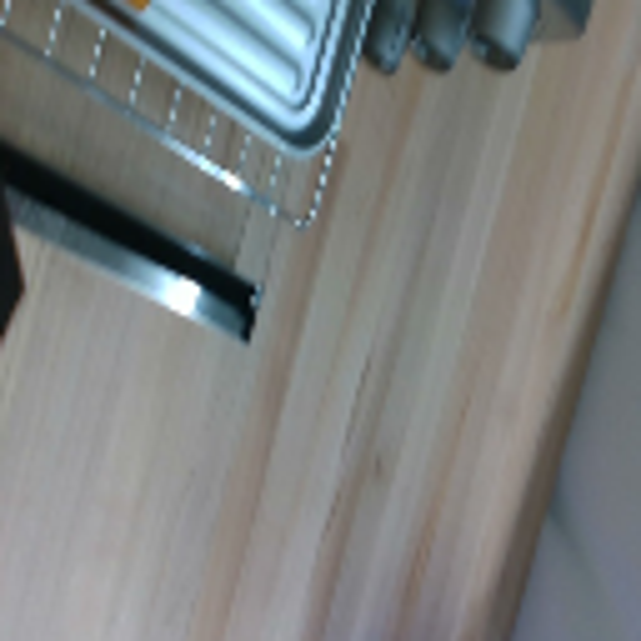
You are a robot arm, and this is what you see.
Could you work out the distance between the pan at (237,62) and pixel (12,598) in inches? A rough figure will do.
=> About 13 inches.
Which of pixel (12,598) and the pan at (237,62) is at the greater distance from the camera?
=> Pixel (12,598).
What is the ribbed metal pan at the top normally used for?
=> cooking or holding food
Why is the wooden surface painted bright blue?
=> The wooden surface isn't blue; it is a light brown wood colour.
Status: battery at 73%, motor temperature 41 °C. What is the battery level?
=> 73%
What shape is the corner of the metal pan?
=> rounded
